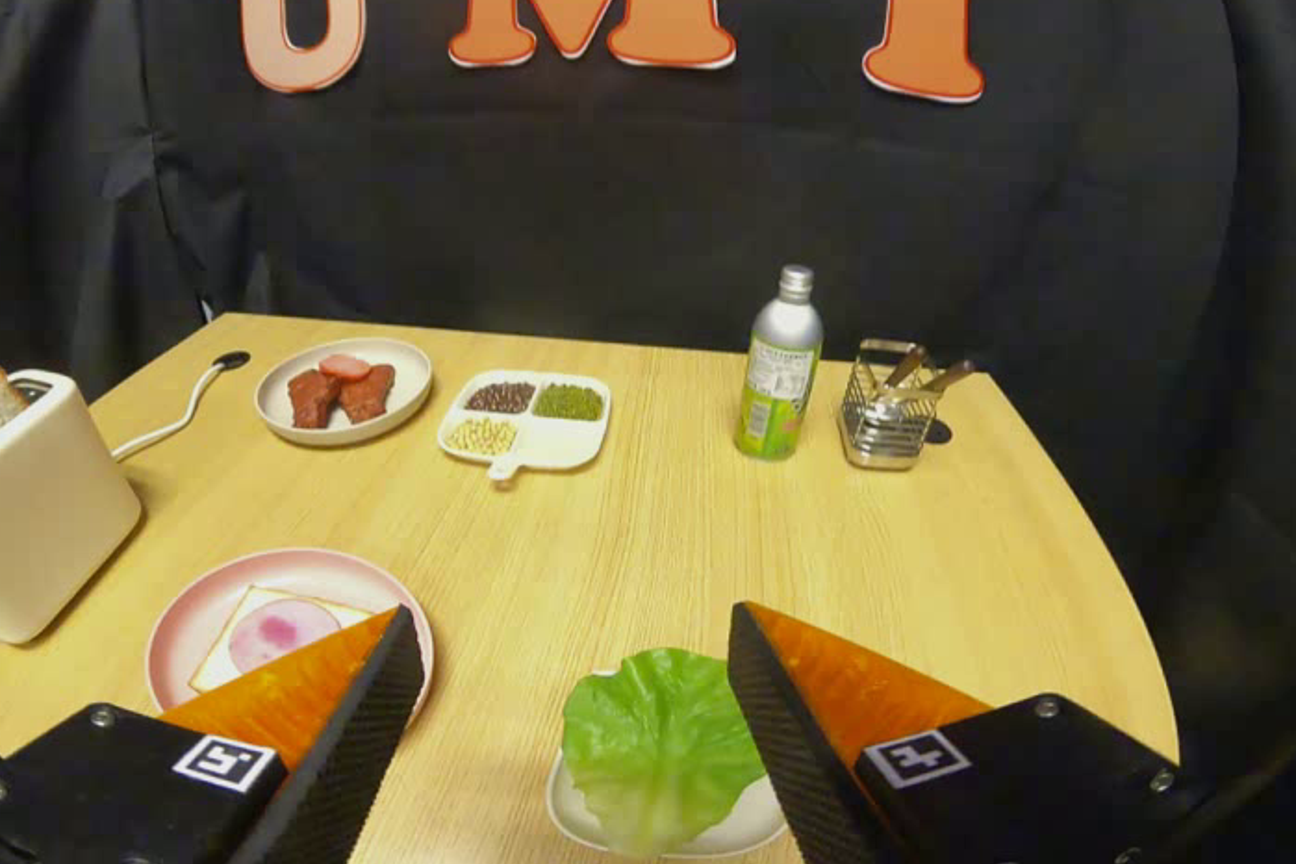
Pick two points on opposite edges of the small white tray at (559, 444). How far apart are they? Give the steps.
Real size ≈ 16.7 cm
Edge pixels: (438, 425), (609, 425)
Apparent size = 609 - 438 = 171 px
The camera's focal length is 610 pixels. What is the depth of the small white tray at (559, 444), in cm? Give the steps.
Depth = focal length * real size / apparent size = 610 * 16.7 / 171 = 59.6 cm
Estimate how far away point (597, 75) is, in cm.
67.5
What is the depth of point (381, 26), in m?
0.704
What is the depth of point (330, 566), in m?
0.386
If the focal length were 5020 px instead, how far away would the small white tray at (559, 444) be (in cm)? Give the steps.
Depth = focal length * real size / apparent size = 5020 * 16.7 / 171 = 490.3 cm
